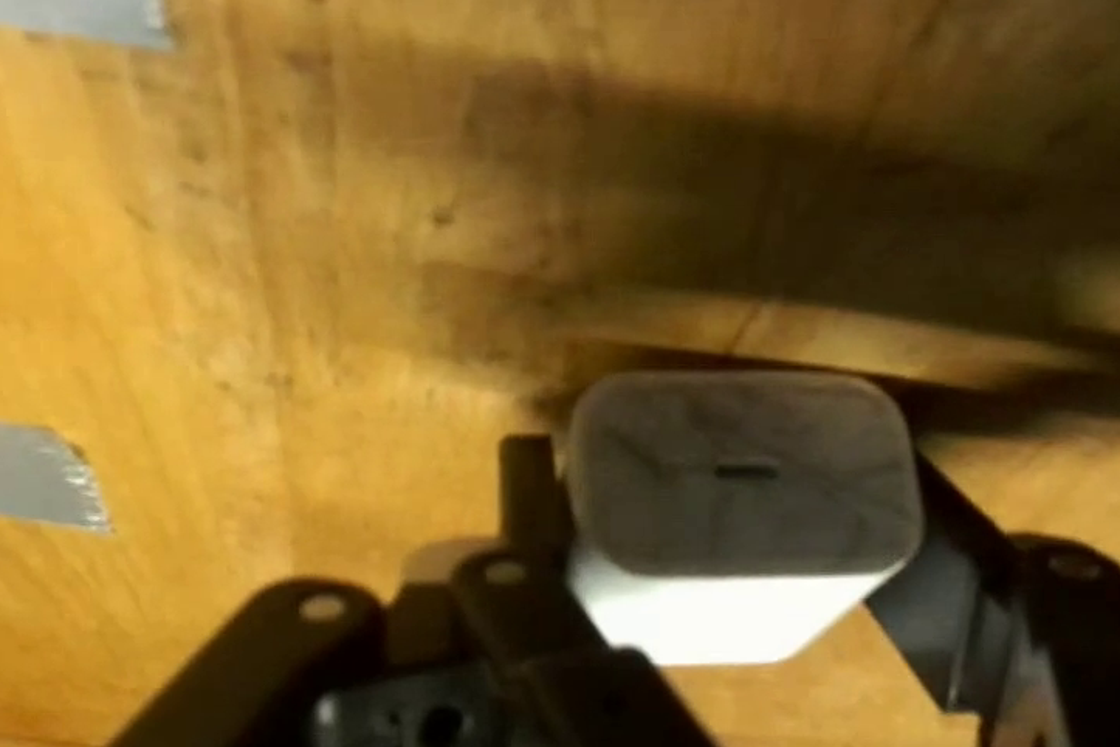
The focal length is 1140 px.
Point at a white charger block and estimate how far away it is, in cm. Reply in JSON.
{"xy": [739, 470], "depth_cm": 14.1}
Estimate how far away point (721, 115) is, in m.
0.111
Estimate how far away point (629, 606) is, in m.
0.146
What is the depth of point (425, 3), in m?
0.102
